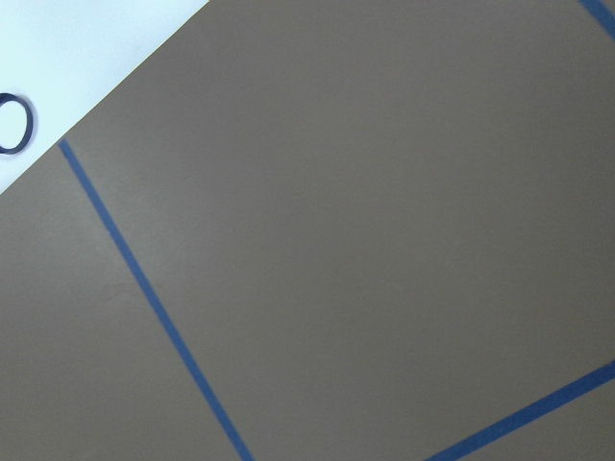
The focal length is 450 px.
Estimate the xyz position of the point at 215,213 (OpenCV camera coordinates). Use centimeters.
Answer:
(-7.8, -1.6, 37.8)

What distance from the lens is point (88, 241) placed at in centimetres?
41.6

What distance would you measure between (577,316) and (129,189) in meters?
0.370

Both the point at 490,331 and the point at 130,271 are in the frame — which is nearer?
the point at 490,331

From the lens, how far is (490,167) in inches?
12.40

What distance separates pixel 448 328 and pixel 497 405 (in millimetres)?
62

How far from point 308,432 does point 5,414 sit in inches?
12.68

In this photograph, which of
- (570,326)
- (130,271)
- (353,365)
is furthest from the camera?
(130,271)

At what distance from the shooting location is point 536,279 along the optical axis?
0.307 metres

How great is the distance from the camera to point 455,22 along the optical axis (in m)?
0.321

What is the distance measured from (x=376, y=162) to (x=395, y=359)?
0.149 metres

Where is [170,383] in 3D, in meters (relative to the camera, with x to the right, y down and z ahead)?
(-0.120, 0.133, 0.392)

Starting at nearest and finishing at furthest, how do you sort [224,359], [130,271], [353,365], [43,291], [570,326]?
1. [570,326]
2. [353,365]
3. [224,359]
4. [130,271]
5. [43,291]

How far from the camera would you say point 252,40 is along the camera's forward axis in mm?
367

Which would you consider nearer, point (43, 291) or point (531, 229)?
point (531, 229)

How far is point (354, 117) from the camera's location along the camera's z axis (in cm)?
34.3

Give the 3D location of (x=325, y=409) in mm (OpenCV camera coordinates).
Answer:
(14, 140, 351)

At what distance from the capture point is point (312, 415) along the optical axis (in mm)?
355

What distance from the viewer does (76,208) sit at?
420 mm

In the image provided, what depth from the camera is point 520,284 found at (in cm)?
31.0

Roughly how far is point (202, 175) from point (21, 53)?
37.8 cm

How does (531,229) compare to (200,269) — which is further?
(200,269)

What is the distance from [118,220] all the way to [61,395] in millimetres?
180
